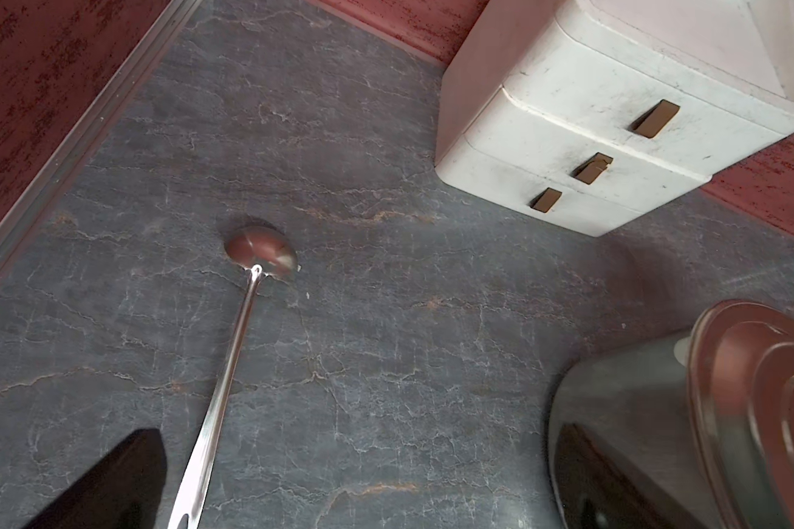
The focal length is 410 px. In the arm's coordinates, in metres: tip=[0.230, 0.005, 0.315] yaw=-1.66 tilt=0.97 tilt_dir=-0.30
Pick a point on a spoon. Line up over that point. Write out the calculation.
Spoon: at (257, 248)
Where the gripper would land: (255, 439)
Error right in the picture ≈ -0.019 m
Error up in the picture ≈ 0.153 m
Picture right, in the arm's axes = (cos(yaw), sin(yaw)) = (cos(-1.66), sin(-1.66)) = (-0.089, -0.996)
Picture up, in the arm's axes = (-sin(yaw), cos(yaw)) = (0.996, -0.089)
Move = error right · picture right + error up · picture up = -0.019 · (-0.089, -0.996) + 0.153 · (0.996, -0.089) = (0.154, 0.005) m
New position = tip + move = (0.230, 0.005) + (0.154, 0.005) = (0.384, 0.010) m
Distance to move = √(0.154² + 0.005²) = 0.154 m
Lined up to begin with (within 0.02 m)? 0.154 ≥ 0.02, so no
